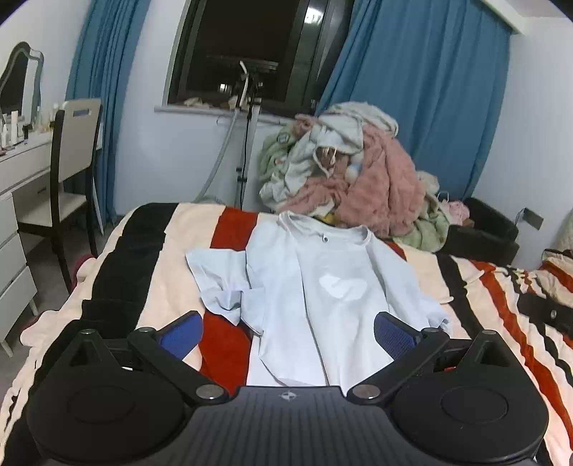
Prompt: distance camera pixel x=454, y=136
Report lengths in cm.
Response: 158.4 cm

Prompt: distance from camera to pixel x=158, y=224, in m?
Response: 0.518 m

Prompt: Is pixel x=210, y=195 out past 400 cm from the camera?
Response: no

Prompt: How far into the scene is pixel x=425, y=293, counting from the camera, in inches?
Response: 23.2 in

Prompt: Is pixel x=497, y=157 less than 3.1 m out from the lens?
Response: yes

